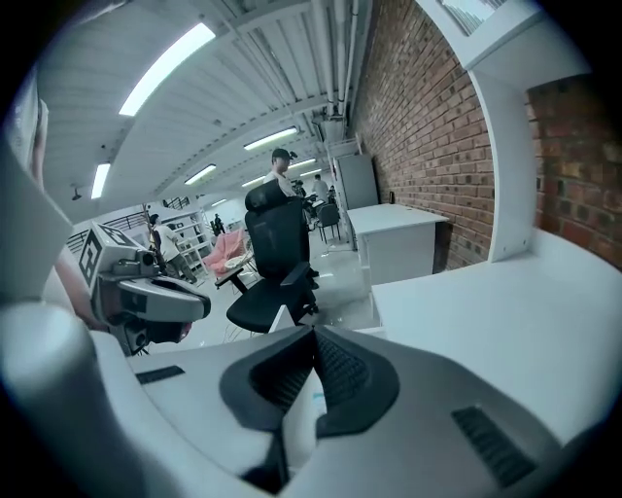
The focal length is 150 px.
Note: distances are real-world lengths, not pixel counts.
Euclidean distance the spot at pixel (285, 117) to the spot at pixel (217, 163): 2537mm
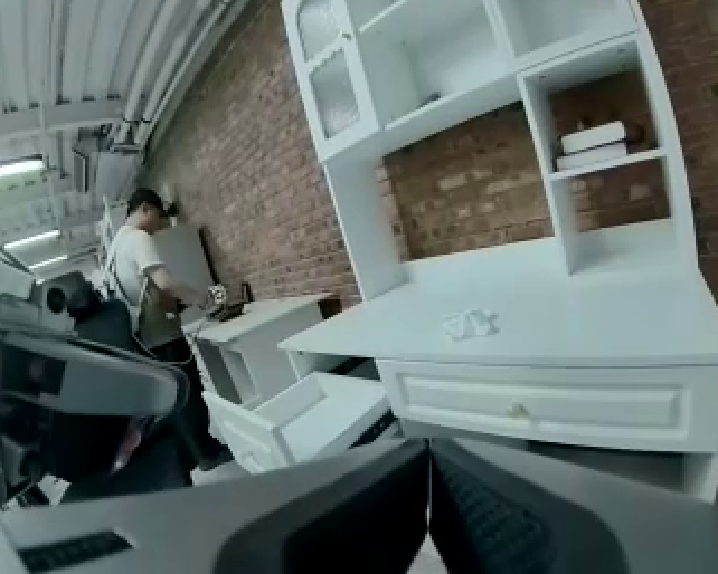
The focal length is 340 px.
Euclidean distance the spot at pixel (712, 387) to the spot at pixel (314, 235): 1745mm
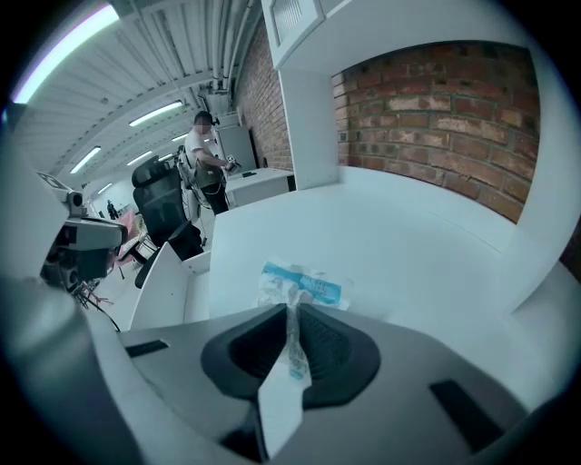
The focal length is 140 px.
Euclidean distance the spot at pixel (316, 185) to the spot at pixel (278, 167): 1150mm
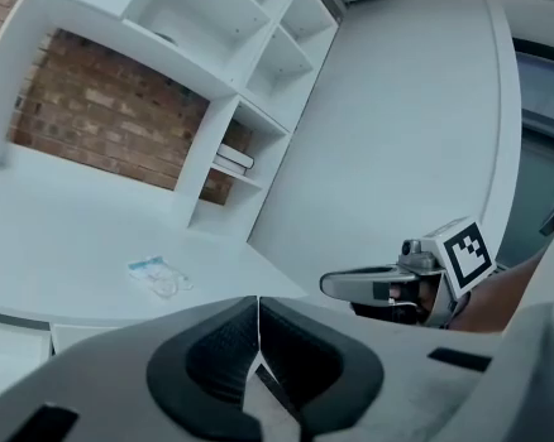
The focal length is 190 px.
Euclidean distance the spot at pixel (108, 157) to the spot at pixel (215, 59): 602mm
